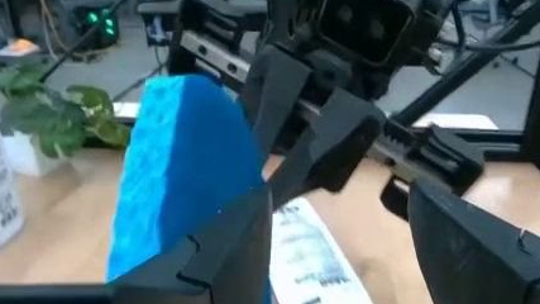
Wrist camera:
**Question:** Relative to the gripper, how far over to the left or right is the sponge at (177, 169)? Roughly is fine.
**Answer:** left 0.04 meters

